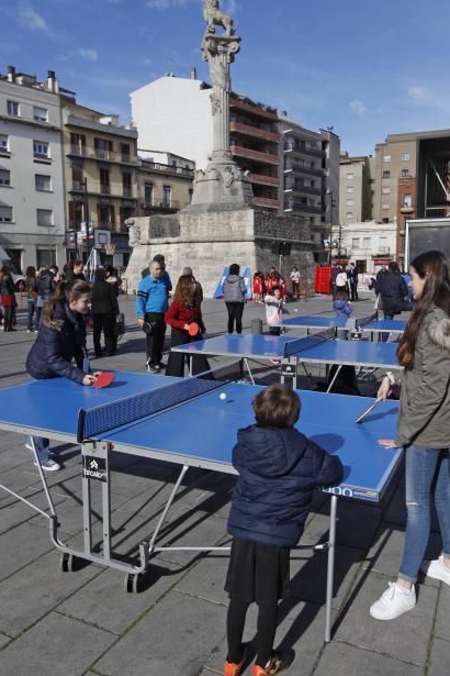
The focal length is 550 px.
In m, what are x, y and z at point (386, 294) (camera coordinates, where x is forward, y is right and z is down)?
(11.61, 3.47, -0.94)

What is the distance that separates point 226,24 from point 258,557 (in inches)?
1110

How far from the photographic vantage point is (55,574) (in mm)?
3249

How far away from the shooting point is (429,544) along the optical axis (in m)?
3.59

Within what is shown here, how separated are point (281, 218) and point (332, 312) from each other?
35.6 feet

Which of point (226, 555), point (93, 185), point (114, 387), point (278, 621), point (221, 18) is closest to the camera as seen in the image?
point (278, 621)

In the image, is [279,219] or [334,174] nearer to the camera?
[279,219]

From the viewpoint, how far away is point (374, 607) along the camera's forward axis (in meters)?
2.84

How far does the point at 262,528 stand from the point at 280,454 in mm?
323

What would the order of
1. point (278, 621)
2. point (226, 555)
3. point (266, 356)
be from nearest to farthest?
point (278, 621) < point (226, 555) < point (266, 356)

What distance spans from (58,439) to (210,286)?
24.6 meters

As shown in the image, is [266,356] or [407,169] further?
[407,169]

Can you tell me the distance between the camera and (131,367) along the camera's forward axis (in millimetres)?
9554

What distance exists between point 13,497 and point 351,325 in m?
5.62

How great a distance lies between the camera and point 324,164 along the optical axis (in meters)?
72.8

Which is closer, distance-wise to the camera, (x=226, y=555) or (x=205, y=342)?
(x=226, y=555)

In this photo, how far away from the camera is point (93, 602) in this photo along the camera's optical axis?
296 cm

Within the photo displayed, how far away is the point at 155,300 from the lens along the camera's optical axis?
9118 mm

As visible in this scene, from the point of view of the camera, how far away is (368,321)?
9.42 metres

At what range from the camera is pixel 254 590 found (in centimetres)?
236

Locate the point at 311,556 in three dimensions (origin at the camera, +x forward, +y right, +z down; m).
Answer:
(3.46, 0.54, 1.38)

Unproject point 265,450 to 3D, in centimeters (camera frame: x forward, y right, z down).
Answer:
(231, 17, 47)

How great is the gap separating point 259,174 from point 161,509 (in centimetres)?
6291
